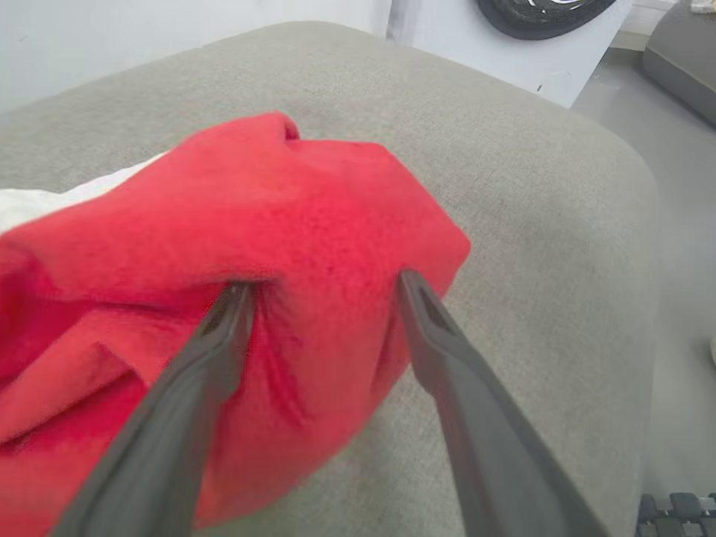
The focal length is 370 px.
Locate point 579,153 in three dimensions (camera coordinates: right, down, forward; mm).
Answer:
(190, -99, 313)

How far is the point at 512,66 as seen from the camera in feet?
3.289

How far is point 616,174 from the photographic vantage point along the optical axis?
0.305 meters

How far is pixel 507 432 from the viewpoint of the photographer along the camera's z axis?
62 mm

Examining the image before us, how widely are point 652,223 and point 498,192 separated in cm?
13.2

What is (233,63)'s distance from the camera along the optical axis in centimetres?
31.5

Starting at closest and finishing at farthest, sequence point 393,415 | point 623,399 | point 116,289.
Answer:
point 116,289, point 393,415, point 623,399

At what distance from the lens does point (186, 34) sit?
0.514 m

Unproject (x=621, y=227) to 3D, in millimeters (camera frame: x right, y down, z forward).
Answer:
(191, -30, 266)

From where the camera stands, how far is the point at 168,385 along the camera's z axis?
0.226 feet

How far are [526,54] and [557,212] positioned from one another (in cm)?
95.7

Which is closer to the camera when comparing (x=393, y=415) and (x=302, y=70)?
(x=393, y=415)

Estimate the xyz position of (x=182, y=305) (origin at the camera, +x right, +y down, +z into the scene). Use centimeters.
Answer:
(-5.0, 1.1, 10.3)

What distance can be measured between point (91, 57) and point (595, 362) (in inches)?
24.01

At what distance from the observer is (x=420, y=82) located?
341mm

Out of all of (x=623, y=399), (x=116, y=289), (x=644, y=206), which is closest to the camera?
(x=116, y=289)

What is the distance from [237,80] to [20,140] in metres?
0.157

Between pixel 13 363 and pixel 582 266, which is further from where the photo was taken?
pixel 582 266

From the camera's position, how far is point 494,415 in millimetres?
65

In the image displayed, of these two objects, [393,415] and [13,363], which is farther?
[393,415]

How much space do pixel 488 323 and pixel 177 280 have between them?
0.149m

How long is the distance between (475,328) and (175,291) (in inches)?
5.53

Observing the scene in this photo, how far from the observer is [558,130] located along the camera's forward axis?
0.329 metres
